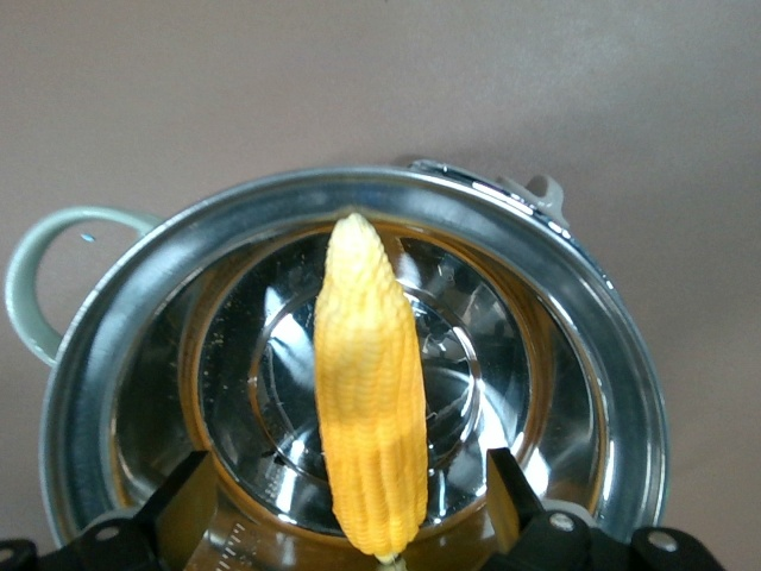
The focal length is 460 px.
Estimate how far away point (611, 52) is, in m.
0.264
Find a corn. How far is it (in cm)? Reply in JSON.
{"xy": [369, 371], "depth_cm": 17.7}
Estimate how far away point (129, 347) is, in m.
0.171
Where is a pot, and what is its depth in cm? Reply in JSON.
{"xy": [183, 356], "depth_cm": 22.7}
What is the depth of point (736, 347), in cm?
29.7
